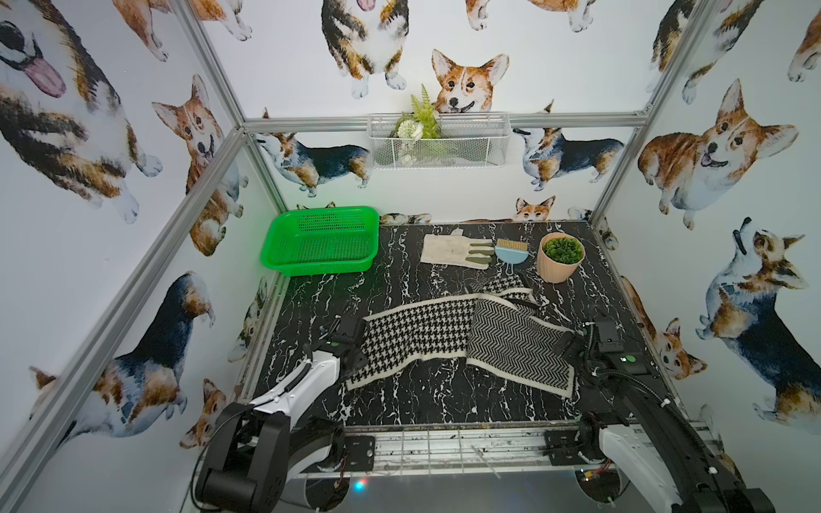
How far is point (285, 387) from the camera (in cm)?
48.8
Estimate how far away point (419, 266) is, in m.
1.12
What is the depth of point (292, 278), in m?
1.09
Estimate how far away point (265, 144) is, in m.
1.00
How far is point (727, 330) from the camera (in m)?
0.73
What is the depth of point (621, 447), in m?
0.59
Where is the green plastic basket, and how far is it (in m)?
(296, 241), 1.185 m
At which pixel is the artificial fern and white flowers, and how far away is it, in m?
(420, 125), 0.832 m
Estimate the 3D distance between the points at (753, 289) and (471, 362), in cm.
63.9
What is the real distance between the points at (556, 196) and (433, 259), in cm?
52.7
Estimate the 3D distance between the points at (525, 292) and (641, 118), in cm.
61.6
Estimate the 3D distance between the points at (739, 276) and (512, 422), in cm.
61.7
